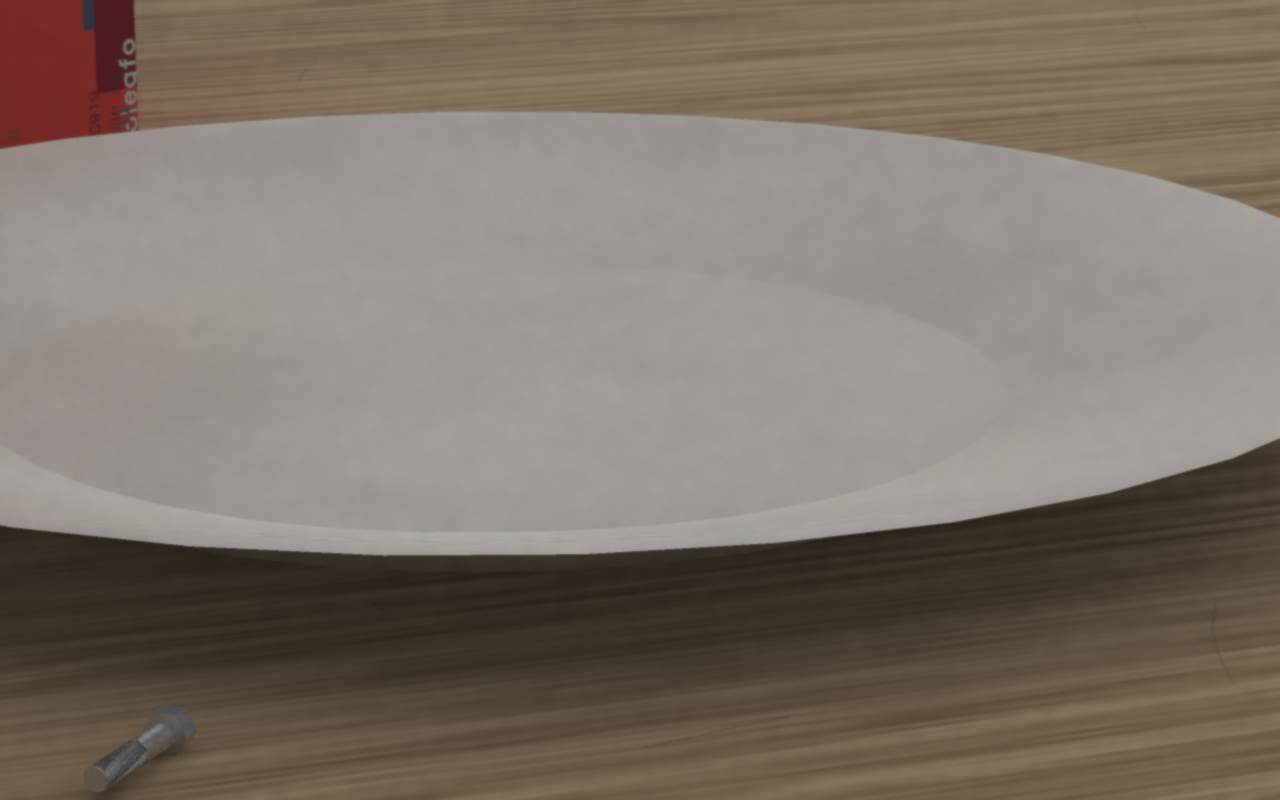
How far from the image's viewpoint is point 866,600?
47.5 centimetres

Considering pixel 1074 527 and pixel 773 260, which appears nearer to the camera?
pixel 1074 527

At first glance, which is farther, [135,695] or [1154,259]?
[1154,259]

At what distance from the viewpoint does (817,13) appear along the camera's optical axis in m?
0.875

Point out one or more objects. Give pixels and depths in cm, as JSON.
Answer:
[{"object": "plate", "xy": [603, 336], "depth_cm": 58.1}]

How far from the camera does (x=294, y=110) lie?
767mm

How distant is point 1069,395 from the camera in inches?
21.23

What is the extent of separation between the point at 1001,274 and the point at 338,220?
0.110 m

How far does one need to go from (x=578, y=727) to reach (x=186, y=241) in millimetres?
209

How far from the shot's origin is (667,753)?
0.424 m

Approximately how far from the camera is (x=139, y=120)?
757 mm

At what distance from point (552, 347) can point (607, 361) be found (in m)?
0.011

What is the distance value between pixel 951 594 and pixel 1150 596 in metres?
0.024

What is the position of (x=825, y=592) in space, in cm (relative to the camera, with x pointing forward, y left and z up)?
(47.8, -2.2, -2.3)

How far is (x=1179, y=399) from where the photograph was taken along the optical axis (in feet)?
1.699

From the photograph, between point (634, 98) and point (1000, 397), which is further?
point (634, 98)

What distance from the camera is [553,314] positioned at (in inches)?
23.39

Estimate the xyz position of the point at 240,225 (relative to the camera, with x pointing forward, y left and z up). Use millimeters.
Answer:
(629, 64, 28)
